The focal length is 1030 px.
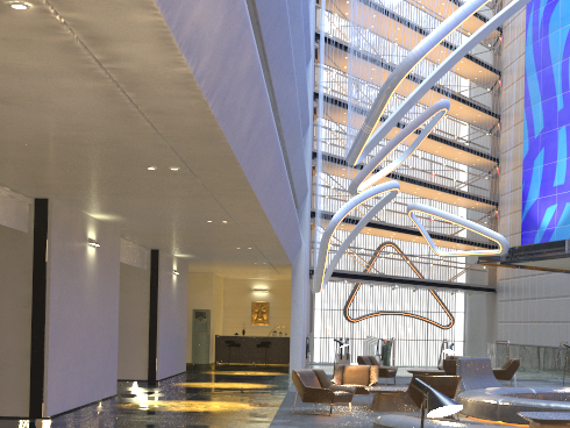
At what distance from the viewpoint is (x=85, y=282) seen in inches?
736

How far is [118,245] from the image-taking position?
21.6 metres

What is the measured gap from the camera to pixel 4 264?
16426 mm

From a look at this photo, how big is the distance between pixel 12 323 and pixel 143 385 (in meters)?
8.99

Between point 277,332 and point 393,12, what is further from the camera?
point 393,12

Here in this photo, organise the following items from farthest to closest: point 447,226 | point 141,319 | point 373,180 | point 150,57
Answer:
point 447,226 → point 373,180 → point 141,319 → point 150,57

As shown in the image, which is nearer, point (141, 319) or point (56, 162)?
point (56, 162)

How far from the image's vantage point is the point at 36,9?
6.64 m

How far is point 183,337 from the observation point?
103 feet

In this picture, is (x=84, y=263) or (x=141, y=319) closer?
(x=84, y=263)

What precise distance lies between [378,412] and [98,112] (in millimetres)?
10211

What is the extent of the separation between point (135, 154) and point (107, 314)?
9.15m

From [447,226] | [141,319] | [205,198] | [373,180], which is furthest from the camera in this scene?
[447,226]

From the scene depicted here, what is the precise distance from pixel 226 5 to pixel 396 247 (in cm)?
5192

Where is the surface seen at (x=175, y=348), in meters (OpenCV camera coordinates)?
(-3.17, 3.89, 29.83)

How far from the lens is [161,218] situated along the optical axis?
63.1ft

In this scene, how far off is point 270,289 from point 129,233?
70.6ft

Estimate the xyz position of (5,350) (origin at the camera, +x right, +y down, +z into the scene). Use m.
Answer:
(-4.35, 2.14, 16.28)

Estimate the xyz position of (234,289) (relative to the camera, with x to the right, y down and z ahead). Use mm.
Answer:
(-2138, 3194, 43894)

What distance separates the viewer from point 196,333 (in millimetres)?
38879

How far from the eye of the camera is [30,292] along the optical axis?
1636 centimetres

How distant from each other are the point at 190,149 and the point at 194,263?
72.5 feet

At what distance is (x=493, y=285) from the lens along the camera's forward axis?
60.2 metres
